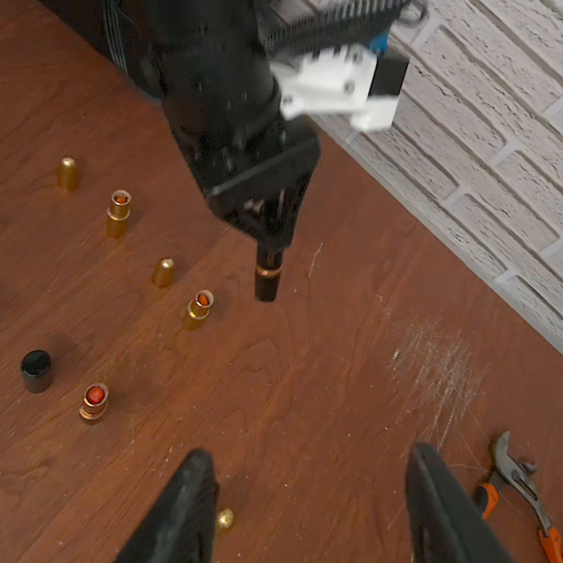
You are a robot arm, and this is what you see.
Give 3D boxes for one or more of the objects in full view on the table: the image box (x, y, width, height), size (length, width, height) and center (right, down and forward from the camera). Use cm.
1. black cylindrical cap: [21, 350, 32, 43]; [2.1, 2.0, 4.3]; [-19.2, 6.4, 38.5] cm

